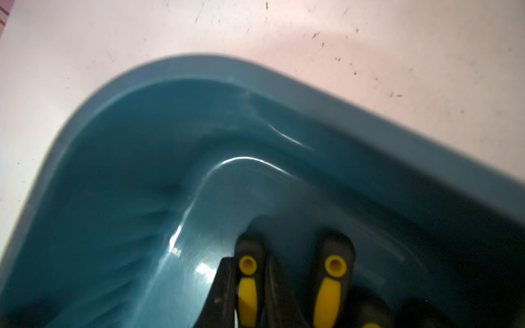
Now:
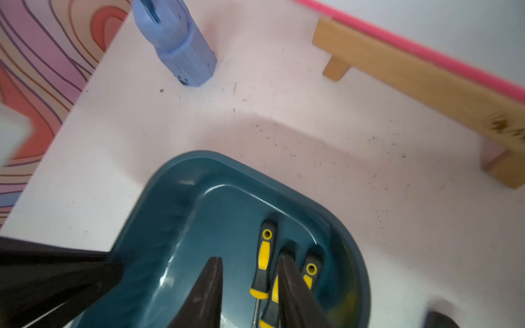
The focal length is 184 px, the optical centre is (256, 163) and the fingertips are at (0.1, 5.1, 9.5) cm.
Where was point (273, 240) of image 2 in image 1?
[347, 279]
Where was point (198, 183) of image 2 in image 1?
[195, 153]
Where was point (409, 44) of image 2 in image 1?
out of view
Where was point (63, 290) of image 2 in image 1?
out of view
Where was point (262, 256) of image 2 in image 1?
[322, 307]
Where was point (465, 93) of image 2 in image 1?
out of view
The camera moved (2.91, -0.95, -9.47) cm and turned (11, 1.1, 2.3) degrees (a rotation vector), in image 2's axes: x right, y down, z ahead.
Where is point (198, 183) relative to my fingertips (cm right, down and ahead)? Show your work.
In image 1: (195, 153)
Lens distortion: small
Without the rotation = (195, 153) rotated by (-11, -1.1, -2.3) degrees = (191, 191)
Shift in y = 191 − 183 = 8 px, too small to triangulate
Depth ≈ 20.2 cm
Right of the camera ≈ -6.3 cm
Down from the camera ≈ 2.0 cm
Offset = (right, down, depth) − fingertips = (-6.3, 2.0, 20.2) − (0.1, 5.1, 9.5) = (-6.4, -3.1, 10.7) cm
Between the fingers? no
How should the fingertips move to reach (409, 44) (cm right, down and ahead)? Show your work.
In image 1: out of view, so can't triangulate
Depth ≈ 12.4 cm
Right of the camera ≈ 10.3 cm
Down from the camera ≈ -7.5 cm
Offset = (right, down, depth) − fingertips = (10.3, -7.5, 12.4) − (0.1, 5.1, 9.5) = (10.2, -12.6, 2.9) cm
Between the fingers? no
